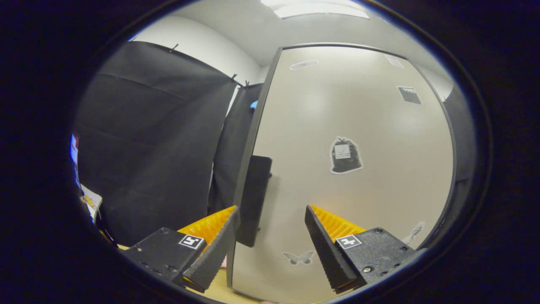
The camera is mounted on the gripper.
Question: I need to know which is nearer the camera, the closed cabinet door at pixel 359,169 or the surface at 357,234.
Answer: surface at 357,234

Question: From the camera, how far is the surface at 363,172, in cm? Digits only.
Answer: 14.2

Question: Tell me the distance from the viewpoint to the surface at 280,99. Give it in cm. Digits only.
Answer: 23.6

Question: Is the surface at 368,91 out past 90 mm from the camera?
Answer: yes

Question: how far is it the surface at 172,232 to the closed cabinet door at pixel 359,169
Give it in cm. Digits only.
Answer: 20.8

